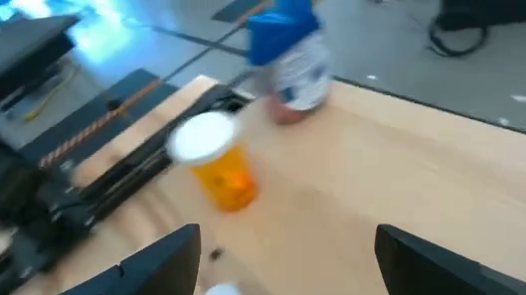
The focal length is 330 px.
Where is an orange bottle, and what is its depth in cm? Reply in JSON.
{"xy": [219, 163], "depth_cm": 22.6}
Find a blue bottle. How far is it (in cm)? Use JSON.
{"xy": [287, 50], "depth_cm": 25.0}
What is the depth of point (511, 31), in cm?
177.3
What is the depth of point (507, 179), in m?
0.207
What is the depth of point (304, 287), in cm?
20.1
